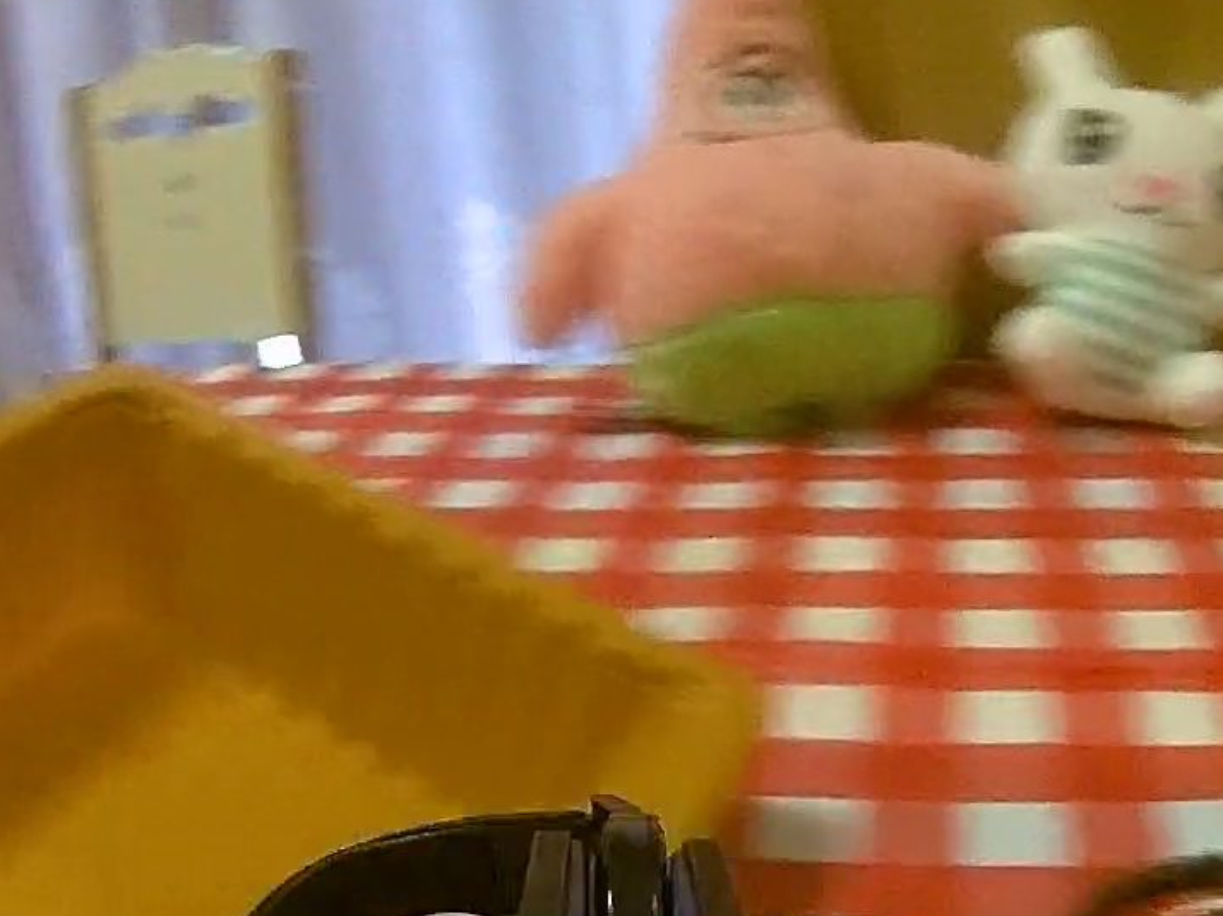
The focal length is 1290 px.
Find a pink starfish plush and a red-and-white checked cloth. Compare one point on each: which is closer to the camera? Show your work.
Pink starfish plush: pixel (775, 261), depth ≈ 53.5 cm
Red-and-white checked cloth: pixel (1040, 656), depth ≈ 39.9 cm
Comparison: 39.9 < 53.5
Closer to the camera: red-and-white checked cloth
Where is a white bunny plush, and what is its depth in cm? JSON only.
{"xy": [1136, 184], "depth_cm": 51.7}
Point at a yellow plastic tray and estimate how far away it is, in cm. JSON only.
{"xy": [12, 718], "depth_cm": 32.1}
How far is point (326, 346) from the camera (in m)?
1.68
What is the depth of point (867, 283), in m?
0.55
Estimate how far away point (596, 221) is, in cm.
57.0
